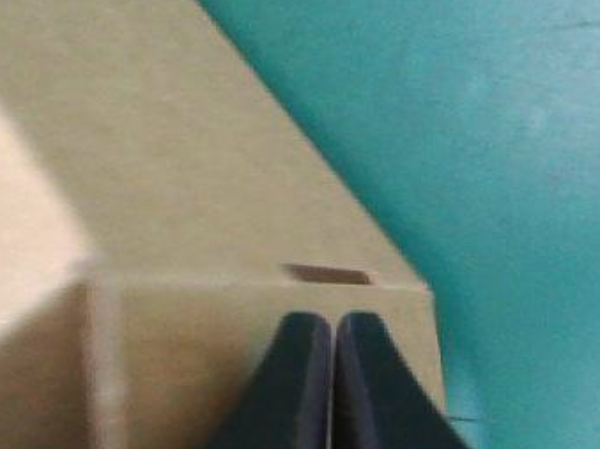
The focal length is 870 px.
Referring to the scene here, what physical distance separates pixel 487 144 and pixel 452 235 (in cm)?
2.9

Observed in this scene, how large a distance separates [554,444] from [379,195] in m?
0.086

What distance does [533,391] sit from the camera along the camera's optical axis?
255mm

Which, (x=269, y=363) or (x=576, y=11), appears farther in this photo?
(x=576, y=11)

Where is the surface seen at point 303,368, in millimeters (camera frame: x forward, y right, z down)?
(102, 0, 16)

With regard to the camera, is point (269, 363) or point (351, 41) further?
point (351, 41)

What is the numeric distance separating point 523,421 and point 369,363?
0.168m

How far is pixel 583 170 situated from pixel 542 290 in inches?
1.43

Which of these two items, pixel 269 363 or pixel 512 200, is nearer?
pixel 269 363

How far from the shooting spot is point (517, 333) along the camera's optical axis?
0.836 feet

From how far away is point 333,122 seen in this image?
0.269 m

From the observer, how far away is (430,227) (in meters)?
0.262

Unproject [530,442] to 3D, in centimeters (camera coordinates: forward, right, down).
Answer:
(25.6, 6.6, 6.2)

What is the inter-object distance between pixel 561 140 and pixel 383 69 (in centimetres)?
5.7

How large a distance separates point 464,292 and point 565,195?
0.134 feet

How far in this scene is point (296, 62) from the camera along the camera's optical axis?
273 mm

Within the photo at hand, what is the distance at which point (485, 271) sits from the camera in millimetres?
257

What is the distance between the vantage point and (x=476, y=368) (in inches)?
10.23

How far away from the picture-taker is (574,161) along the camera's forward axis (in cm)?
24.7

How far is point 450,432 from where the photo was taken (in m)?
0.090

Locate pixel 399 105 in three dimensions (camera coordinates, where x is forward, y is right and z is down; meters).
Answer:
(0.262, 0.030, -0.036)
